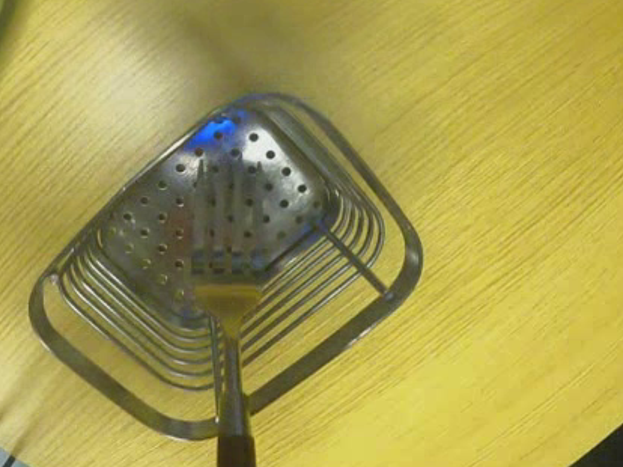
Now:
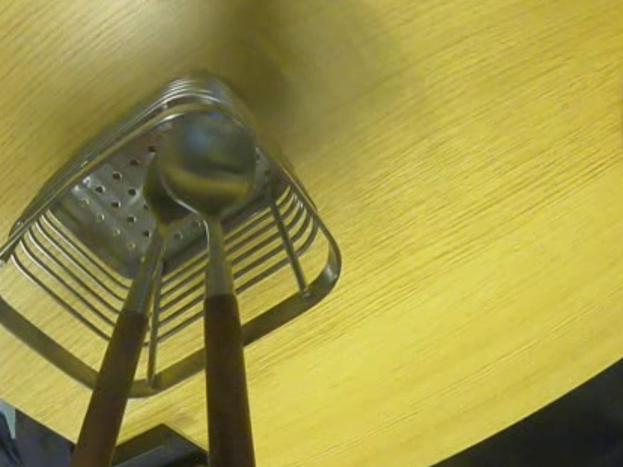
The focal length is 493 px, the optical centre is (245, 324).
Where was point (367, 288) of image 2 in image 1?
[426, 325]
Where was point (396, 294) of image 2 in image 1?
[455, 327]
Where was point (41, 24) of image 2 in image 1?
[77, 64]
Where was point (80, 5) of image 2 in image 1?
[113, 45]
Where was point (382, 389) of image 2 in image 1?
[450, 434]
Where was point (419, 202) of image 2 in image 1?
[466, 226]
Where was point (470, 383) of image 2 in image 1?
[536, 417]
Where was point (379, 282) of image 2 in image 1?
[437, 317]
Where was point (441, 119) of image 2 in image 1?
[474, 139]
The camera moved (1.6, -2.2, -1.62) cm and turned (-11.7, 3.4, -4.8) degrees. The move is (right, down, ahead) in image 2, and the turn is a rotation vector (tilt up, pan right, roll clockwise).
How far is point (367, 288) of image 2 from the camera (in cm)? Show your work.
Match in image 1: (426, 325)
Lens distortion: too large to triangulate
Estimated depth ≈ 27.3 cm
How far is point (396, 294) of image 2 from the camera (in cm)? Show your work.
Match in image 1: (455, 327)
Lens distortion: too large to triangulate
Estimated depth ≈ 27.8 cm
